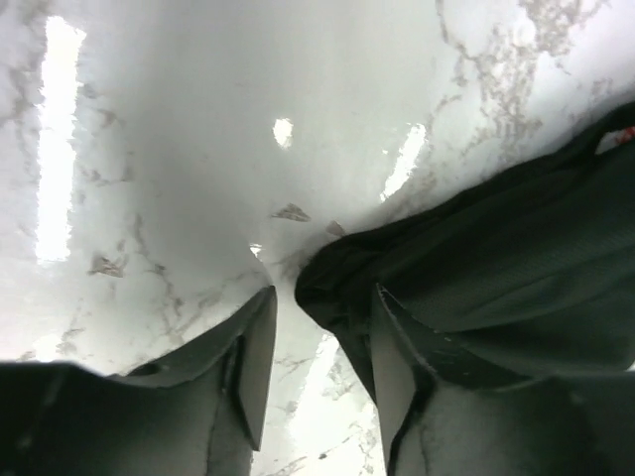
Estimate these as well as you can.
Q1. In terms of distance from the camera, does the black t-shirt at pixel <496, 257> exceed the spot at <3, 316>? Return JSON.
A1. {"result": true}

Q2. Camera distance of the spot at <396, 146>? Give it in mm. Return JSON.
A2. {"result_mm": 141}

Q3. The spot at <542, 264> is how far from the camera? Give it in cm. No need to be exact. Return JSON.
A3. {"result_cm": 15}

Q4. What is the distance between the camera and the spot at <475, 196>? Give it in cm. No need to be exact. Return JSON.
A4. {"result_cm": 16}

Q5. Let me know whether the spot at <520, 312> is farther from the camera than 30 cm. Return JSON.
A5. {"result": false}

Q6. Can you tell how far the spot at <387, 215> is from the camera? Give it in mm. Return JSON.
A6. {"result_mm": 155}

